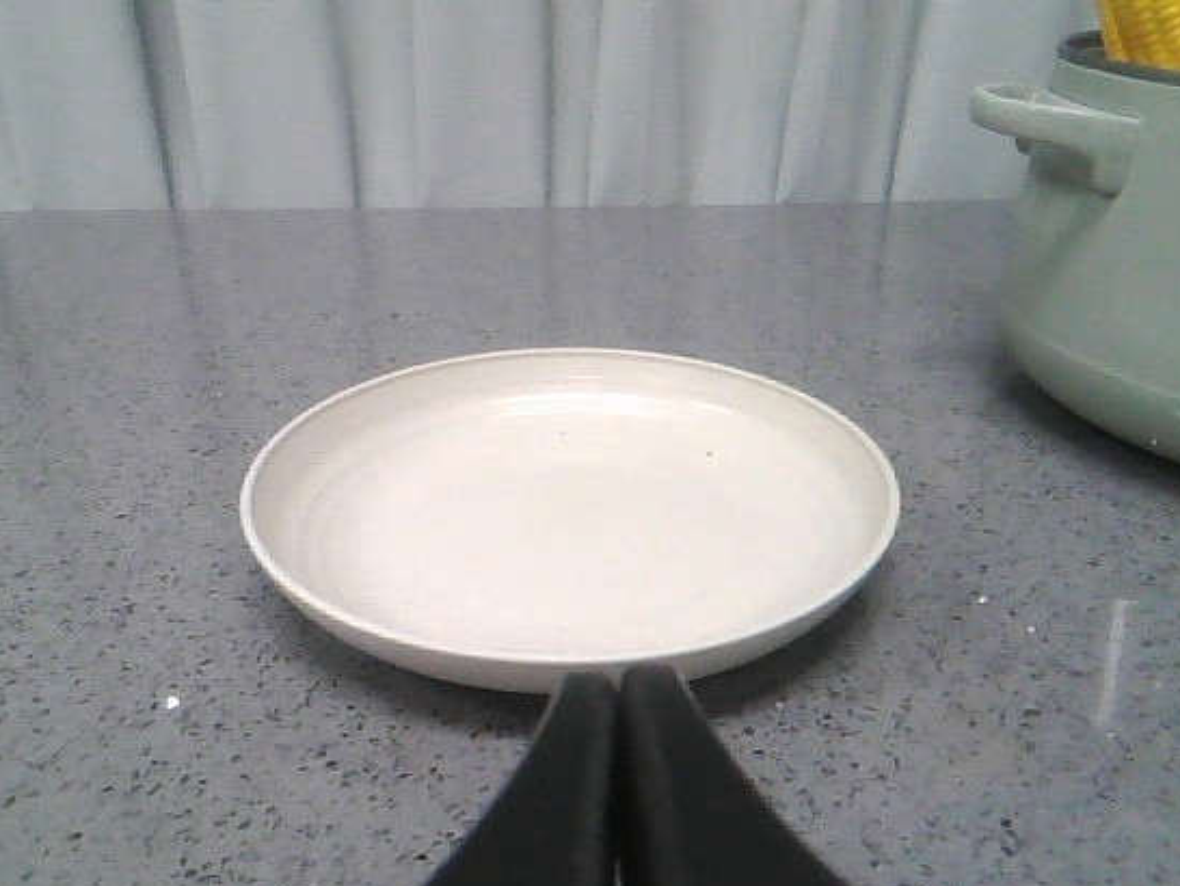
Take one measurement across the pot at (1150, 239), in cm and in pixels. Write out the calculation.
True size ≈ 12.3 cm
Opposite edges: (1150, 70), (1150, 448)
Size in the image = 448 - 70 = 378 px
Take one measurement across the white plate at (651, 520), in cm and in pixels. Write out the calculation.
True size ≈ 18.1 cm
Opposite edges: (243, 520), (895, 520)
Size in the image = 895 - 243 = 652 px
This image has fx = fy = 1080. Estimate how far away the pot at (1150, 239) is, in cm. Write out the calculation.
Depth = focal length × true size / size in the image = 1080 × 12.3 / 378 = 35.1 cm
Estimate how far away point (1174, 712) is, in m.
0.274
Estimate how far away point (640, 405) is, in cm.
40.6
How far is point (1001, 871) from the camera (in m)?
0.228
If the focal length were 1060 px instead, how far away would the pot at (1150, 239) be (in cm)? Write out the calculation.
Depth = focal length × true size / size in the image = 1060 × 12.3 / 378 = 34.5 cm
